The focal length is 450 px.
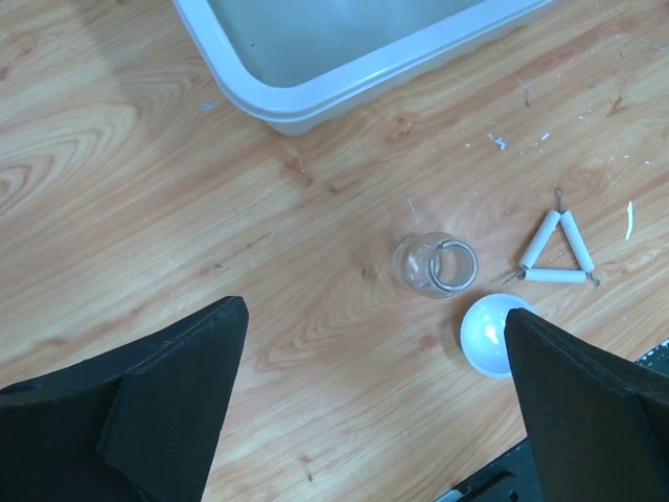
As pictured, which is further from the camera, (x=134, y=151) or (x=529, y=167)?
(x=529, y=167)

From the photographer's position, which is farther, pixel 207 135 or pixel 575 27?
pixel 575 27

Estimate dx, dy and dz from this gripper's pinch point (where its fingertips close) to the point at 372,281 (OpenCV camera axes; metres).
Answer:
(0.017, 0.004, 0.205)

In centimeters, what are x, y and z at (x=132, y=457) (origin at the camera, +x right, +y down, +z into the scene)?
(-3.7, 3.9, 8.7)

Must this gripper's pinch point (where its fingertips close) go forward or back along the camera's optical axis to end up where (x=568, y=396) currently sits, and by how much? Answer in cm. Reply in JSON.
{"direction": "back", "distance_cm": 5.4}

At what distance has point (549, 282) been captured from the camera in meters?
0.365

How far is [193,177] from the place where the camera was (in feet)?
1.127

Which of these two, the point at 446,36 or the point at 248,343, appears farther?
the point at 248,343

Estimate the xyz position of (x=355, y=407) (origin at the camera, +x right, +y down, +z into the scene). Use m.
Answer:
(0.017, 0.122, 0.351)

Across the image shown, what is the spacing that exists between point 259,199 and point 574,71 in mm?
287

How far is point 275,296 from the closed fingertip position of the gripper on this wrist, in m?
0.207

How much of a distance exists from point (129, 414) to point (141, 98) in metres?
0.309

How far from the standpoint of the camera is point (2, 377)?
33.1 centimetres

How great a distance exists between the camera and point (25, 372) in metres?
0.333

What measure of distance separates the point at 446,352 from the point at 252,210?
18.9 cm

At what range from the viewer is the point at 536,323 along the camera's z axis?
119mm

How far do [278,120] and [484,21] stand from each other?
11.1 centimetres

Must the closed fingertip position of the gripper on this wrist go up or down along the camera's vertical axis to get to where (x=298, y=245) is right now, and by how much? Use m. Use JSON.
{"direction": "up", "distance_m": 0.024}

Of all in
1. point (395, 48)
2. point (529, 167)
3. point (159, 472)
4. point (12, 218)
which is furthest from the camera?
point (529, 167)

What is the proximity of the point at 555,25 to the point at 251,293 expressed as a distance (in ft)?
1.105

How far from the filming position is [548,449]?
0.346 ft

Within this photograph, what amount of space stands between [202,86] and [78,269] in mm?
159

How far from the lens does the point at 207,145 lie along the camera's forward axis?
345 millimetres

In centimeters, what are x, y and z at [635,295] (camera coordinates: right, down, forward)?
(26.4, 3.9, 37.1)

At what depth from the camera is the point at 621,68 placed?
1.224 ft

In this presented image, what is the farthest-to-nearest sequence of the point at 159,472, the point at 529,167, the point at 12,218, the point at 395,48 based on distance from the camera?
the point at 529,167
the point at 12,218
the point at 395,48
the point at 159,472

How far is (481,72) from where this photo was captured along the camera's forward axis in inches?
14.28
